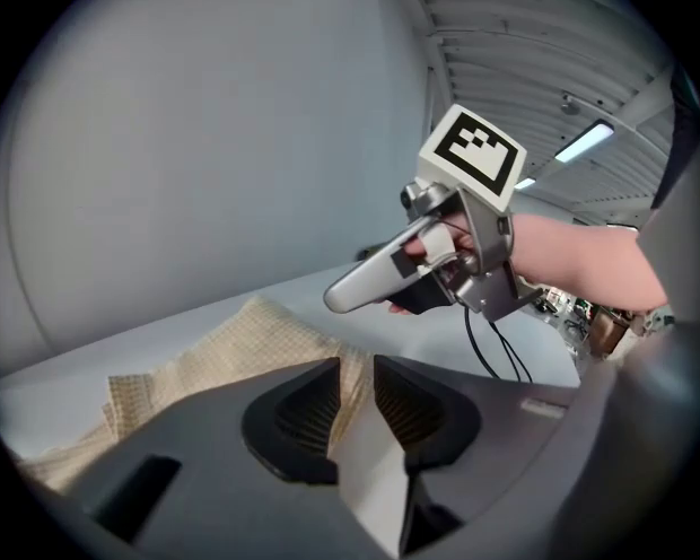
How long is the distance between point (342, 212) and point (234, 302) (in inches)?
19.69

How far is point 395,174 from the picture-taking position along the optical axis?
0.906 metres

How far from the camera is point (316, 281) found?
1.289ft

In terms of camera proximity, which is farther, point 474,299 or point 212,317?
point 212,317

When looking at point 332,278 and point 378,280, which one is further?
point 332,278

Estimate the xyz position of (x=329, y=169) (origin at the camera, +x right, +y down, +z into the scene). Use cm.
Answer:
(-6.9, -36.3, 50.0)

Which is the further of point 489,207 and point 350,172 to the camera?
point 350,172

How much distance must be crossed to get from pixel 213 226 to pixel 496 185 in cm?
43.2

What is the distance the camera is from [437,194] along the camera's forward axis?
0.293ft

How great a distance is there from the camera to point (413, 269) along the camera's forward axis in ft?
0.351

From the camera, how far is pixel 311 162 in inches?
17.06

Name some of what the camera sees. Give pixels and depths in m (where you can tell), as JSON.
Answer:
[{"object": "pants", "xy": [246, 344]}, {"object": "bench", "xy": [322, 283], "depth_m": 0.383}]

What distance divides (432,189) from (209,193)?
0.389 m

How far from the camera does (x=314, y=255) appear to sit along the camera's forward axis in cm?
57.5

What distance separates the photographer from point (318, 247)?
1.918 ft

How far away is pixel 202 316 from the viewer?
0.751 ft

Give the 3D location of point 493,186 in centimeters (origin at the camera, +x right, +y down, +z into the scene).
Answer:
(8.5, -5.5, 7.5)

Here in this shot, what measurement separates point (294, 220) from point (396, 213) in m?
0.831
